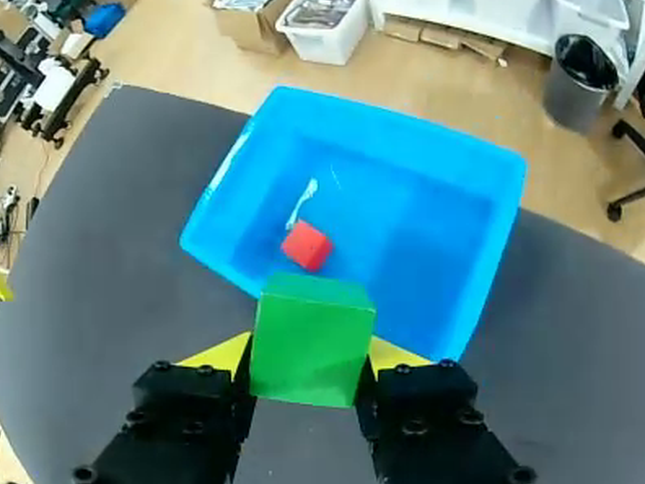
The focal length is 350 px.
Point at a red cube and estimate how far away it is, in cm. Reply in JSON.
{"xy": [303, 248], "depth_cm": 27.5}
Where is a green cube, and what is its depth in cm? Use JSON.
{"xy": [315, 318], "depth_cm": 9.5}
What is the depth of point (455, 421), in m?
0.069
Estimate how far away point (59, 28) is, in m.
2.287
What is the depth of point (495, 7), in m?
0.964
